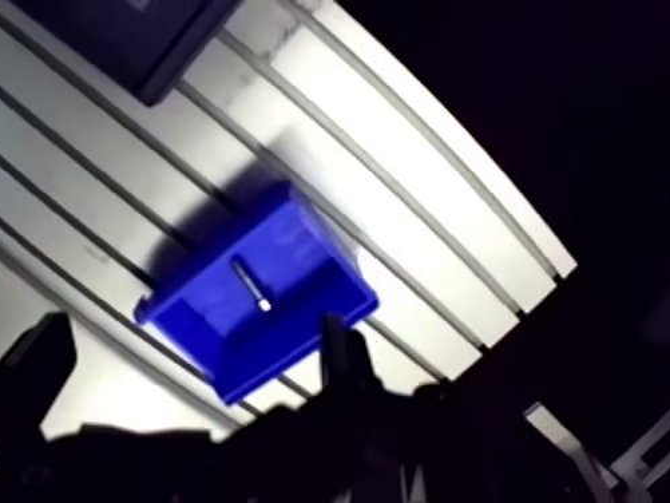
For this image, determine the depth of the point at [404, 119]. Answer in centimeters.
38.9
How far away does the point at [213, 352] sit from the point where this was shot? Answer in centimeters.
43.1
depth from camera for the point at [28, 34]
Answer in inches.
13.1
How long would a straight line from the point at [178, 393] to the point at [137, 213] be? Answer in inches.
7.2
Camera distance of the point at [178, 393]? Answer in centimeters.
46.4
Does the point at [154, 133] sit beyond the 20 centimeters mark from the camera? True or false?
true
